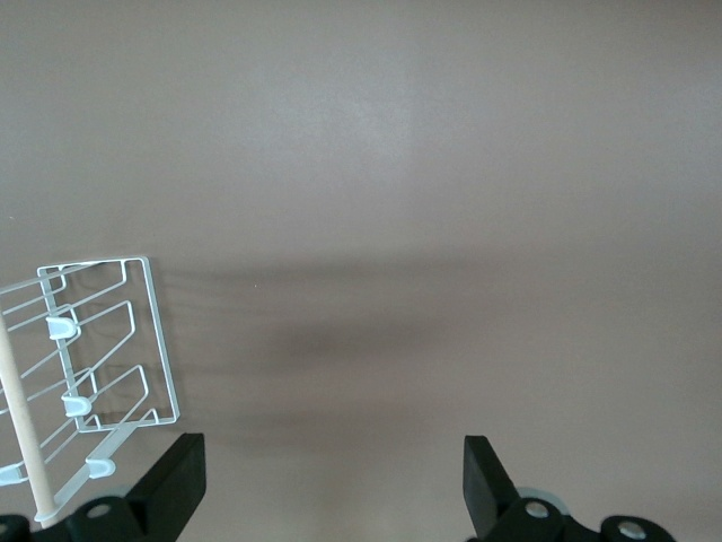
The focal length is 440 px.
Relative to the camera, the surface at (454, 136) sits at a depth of 53.0 cm.
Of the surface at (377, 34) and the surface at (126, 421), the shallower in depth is the surface at (377, 34).
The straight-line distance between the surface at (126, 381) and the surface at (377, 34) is 54.4 cm.
